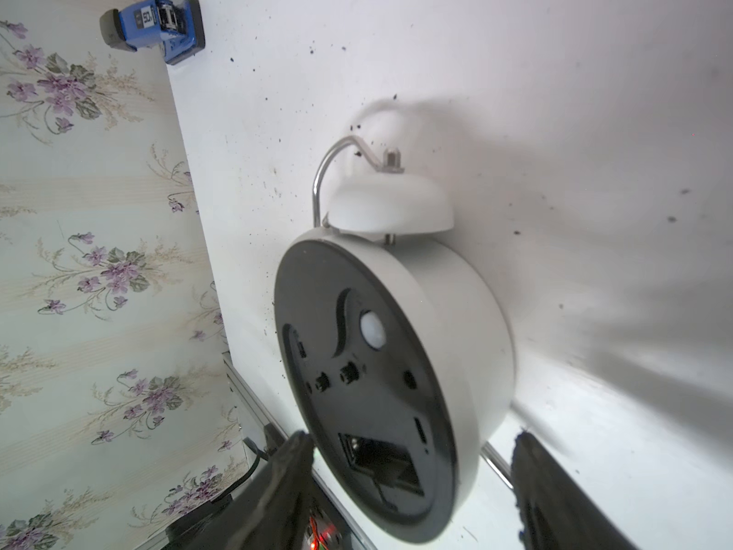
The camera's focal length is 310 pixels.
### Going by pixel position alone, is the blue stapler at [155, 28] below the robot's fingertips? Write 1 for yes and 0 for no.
0

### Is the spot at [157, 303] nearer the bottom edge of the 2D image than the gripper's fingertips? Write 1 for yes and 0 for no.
0

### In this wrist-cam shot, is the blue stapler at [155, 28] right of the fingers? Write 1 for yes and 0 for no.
0

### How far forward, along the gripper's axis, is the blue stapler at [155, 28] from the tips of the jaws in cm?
about 27 cm

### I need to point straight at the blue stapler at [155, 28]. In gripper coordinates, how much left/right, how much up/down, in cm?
left: 23 cm, up: 15 cm

